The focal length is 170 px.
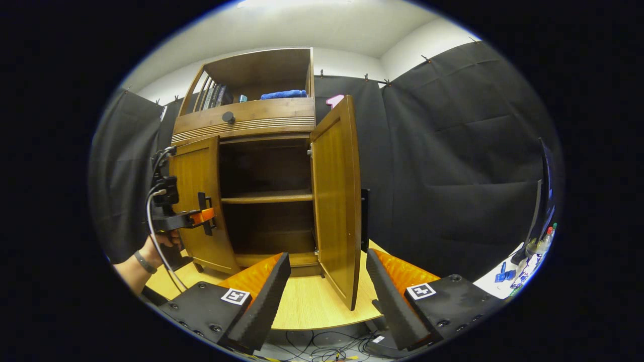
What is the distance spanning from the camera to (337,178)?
0.301 meters

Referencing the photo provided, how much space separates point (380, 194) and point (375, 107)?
0.790 meters

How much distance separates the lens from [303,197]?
518mm

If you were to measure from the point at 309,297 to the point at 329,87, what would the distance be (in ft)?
4.708

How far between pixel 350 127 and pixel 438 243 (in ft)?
3.312

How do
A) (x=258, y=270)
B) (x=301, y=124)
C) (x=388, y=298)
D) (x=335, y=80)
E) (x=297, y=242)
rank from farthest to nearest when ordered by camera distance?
(x=335, y=80) > (x=297, y=242) > (x=301, y=124) > (x=258, y=270) > (x=388, y=298)

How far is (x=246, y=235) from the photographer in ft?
2.641

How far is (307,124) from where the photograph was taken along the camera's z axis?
50.4cm

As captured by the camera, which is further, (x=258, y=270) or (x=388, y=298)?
(x=258, y=270)

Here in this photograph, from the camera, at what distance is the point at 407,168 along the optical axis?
102.0 centimetres

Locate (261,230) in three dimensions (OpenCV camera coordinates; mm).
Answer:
(-364, 308, 866)

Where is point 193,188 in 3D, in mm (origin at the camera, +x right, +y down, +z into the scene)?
(-432, 13, 407)

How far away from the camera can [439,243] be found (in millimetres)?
743

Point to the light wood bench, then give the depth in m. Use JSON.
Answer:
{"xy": [312, 301], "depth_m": 0.407}

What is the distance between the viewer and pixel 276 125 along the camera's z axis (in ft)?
1.591

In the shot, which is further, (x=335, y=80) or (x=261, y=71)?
(x=335, y=80)

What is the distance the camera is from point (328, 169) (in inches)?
13.94

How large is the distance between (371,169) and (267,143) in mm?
800
